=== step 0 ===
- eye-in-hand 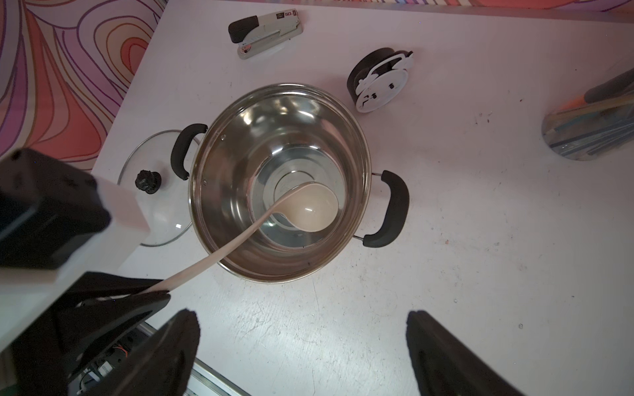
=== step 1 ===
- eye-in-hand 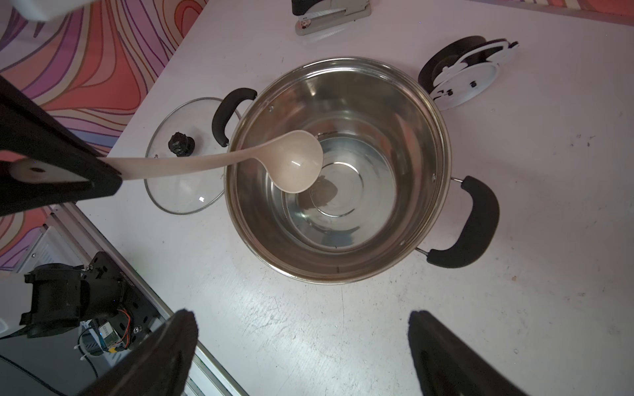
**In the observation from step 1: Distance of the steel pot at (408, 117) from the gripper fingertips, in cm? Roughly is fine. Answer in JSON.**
{"value_cm": 26}

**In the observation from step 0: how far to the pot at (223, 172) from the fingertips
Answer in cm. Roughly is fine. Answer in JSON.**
{"value_cm": 34}

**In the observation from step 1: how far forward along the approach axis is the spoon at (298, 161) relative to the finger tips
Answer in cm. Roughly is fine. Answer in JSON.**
{"value_cm": 24}

